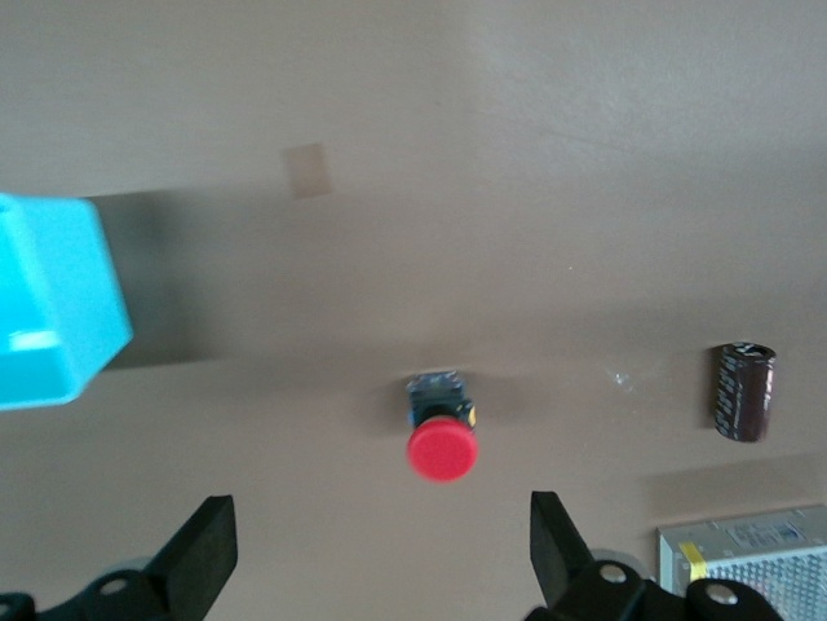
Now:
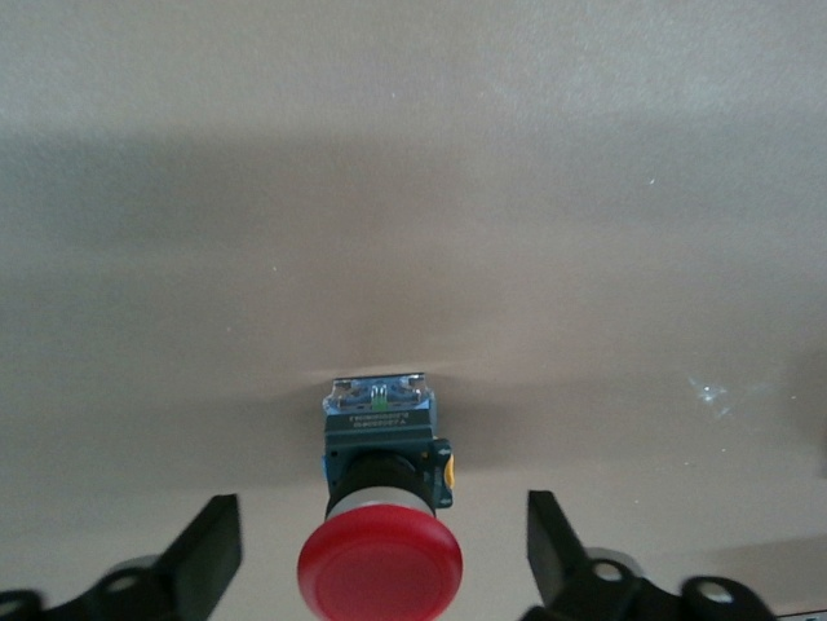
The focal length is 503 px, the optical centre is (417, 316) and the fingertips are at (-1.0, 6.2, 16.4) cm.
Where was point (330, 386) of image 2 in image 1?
[409, 379]
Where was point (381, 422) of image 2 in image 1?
[438, 393]
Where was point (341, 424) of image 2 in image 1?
[418, 395]
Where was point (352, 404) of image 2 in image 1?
[422, 386]
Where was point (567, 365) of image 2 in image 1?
[536, 364]
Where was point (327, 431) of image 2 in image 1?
[411, 398]
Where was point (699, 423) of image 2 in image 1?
[616, 396]
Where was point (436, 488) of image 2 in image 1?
[465, 421]
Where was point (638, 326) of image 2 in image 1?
[574, 342]
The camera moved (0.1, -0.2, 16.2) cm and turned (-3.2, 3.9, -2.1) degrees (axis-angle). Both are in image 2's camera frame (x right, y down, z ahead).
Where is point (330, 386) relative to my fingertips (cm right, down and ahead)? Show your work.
Match in image 1: (409, 379)
Lens distortion: small
With the camera's turn undone = (409, 379) rotated by (3.2, -3.9, 2.1) degrees = (373, 350)
Disparity in x = 373 - 330 = 43 px
Pixels from centre = 373 - 417 = -44 px
Depth = (focal length · move right - pixels from centre · move ahead) / disparity = (503 · 0.1 - (-44) · 16.2) / 43 = (50.3 - (-712.8)) / 43 = 763.1 / 43 = 17.7 cm
Right of the camera = (x - centre x) · depth / focal length = (330 - 417) · 17.7 / 503 = -3.1 cm
Down from the camera = (y - centre y) · depth / focal length = (386 - 316) · 17.7 / 503 = 2.5 cm
Offset = (right, down, depth) - fingertips = (-3.1, 2.5, 17.7) - (-1.0, 6.2, 16.4) = (-2.1, -3.7, 1.3) cm
If I closed now, would that point be between the fingertips? no
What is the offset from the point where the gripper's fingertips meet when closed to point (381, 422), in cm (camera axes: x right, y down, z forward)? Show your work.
Match in image 1: (438, 393)
Lens distortion: small
With the camera's turn undone = (438, 393) rotated by (3.2, -3.9, 2.1) degrees = (401, 365)
Disparity in y = 365 - 422 = -57 px
Pixels from centre = 365 - 316 = 49 px
Depth = (focal length · move down - pixels from centre · move ahead) / disparity = (503 · (-0.2) - 49 · 16.2) / (-57) = (-100.6 - 793.8) / (-57) = -894.4 / (-57) = 15.7 cm
Right of the camera = (x - centre x) · depth / focal length = (381 - 417) · 15.7 / 503 = -1.1 cm
Down from the camera = (y - centre y) · depth / focal length = (422 - 316) · 15.7 / 503 = 3.3 cm
Offset = (right, down, depth) - fingertips = (-1.1, 3.3, 15.7) - (-1.0, 6.2, 16.4) = (-0.1, -2.9, -0.7) cm
If I closed now, would that point be between the fingertips? no
